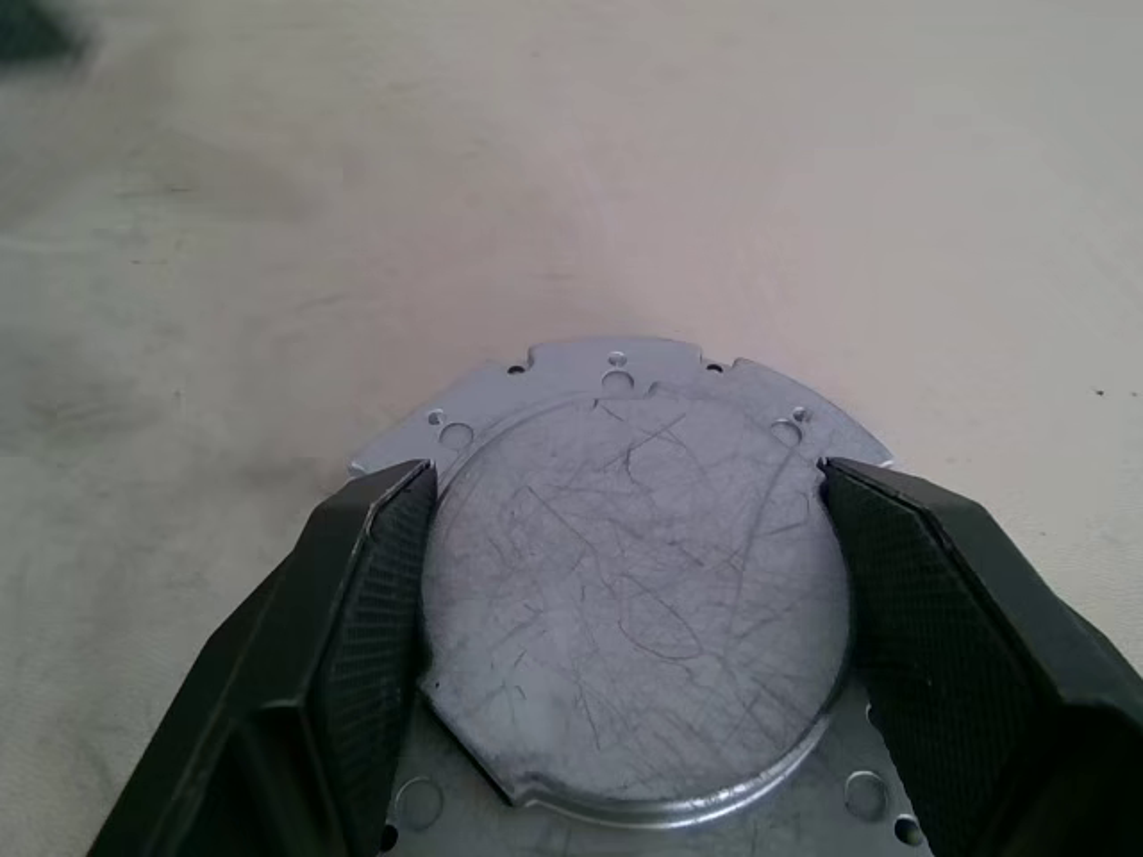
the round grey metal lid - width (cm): 5.3
